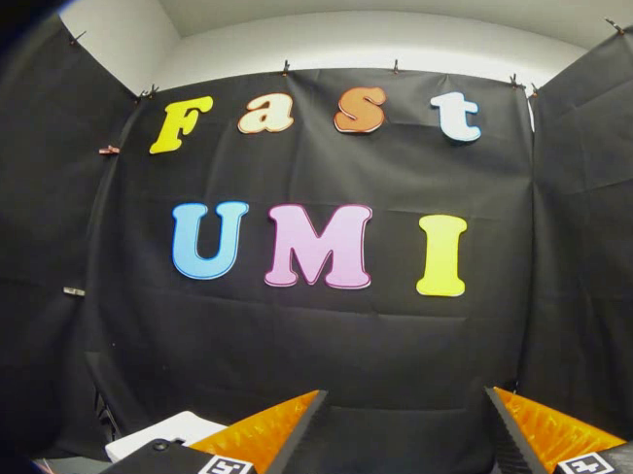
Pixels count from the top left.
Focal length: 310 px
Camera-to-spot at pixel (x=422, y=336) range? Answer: 93.5 cm
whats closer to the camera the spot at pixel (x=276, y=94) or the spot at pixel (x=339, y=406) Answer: the spot at pixel (x=339, y=406)
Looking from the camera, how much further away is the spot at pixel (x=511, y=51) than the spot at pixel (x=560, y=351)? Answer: 54.5 cm
